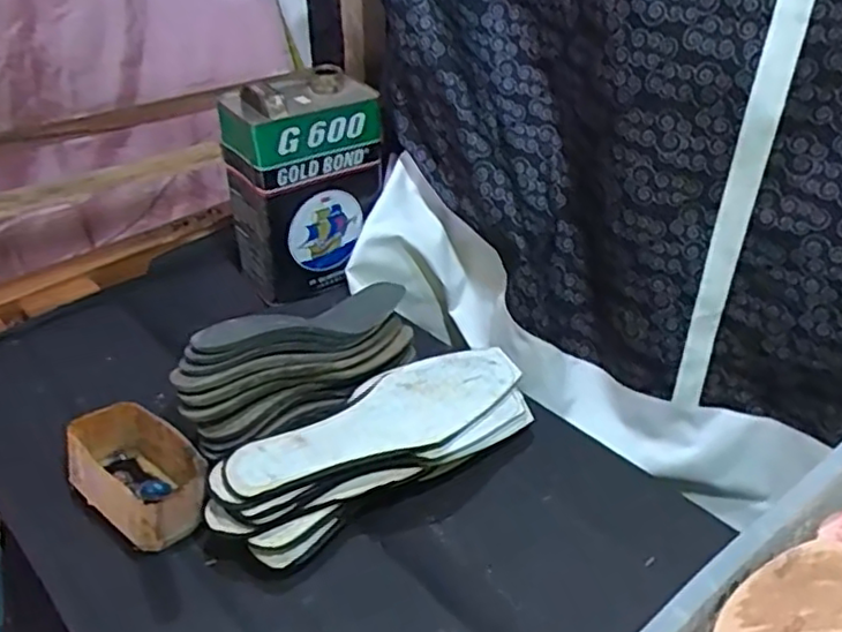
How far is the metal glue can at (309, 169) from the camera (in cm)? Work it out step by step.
Edge pixels: (303, 70), (301, 299)
Real span ≈ 28.1 cm
Apparent span = √((303 - 301)² + (299 - 70)²) = 229 px
Focal length ≈ 730 px
Distance from the camera = focal length × real span / apparent span = 730 × 28.1 / 229 = 89.6 cm
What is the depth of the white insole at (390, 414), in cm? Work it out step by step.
Edge pixels: (223, 471), (520, 371)
Real span ≈ 28.3 cm
Apparent span = √((520 - 223)² + (471 - 371)²) = 313 px
Distance from the camera = focal length × real span / apparent span = 730 × 28.3 / 313 = 66.0 cm
